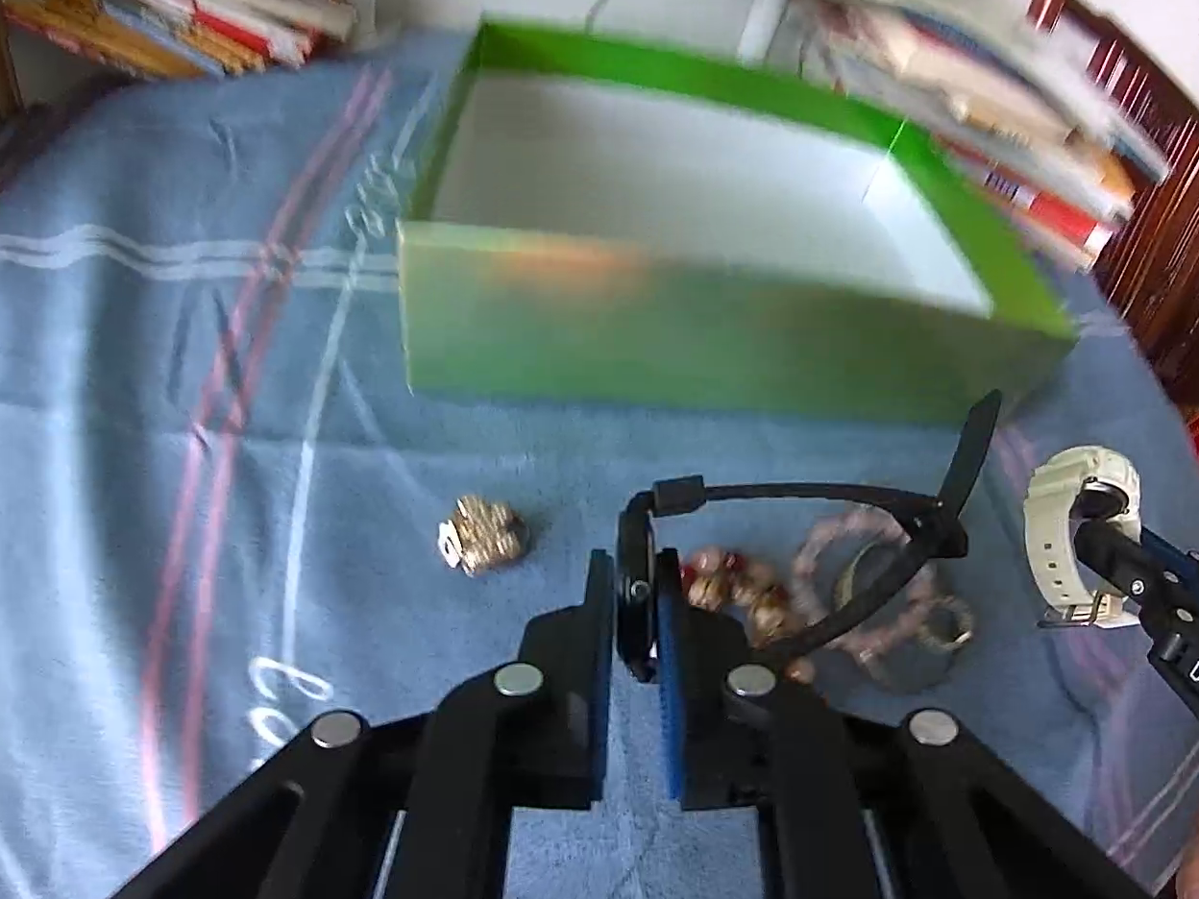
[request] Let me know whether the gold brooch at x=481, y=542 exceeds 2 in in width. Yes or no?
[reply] No.
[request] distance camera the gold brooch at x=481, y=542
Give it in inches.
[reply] 6.5 in.
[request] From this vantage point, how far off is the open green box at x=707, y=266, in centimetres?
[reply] 16.3 cm.
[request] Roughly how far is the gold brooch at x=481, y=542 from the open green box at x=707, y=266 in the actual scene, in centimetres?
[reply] 10.2 cm.
